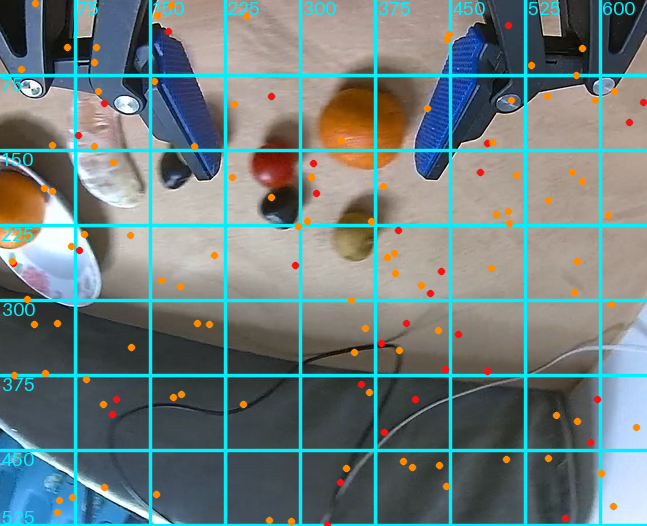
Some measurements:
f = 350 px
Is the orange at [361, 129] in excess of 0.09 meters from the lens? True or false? true
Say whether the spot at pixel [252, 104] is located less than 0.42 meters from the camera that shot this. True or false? true
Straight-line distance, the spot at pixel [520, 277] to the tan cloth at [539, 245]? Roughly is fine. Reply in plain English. About 0.03 meters, straight-line.
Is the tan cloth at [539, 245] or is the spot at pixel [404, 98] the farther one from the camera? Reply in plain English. The tan cloth at [539, 245] is further away.
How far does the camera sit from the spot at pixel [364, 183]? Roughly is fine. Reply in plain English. Roughly 0.19 meters from the viewpoint.
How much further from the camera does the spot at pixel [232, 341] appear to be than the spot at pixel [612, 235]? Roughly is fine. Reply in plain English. It's 0.16 meters deeper.
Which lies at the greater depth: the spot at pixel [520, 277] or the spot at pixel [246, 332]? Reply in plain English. the spot at pixel [246, 332]
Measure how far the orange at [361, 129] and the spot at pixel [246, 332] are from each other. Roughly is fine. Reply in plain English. Looks like 0.23 meters.
